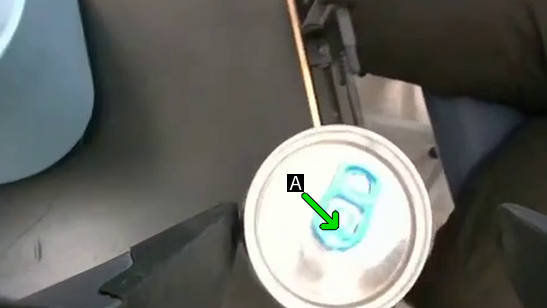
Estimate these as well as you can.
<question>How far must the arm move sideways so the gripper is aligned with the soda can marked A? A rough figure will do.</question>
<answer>Left by 1 cm.</answer>
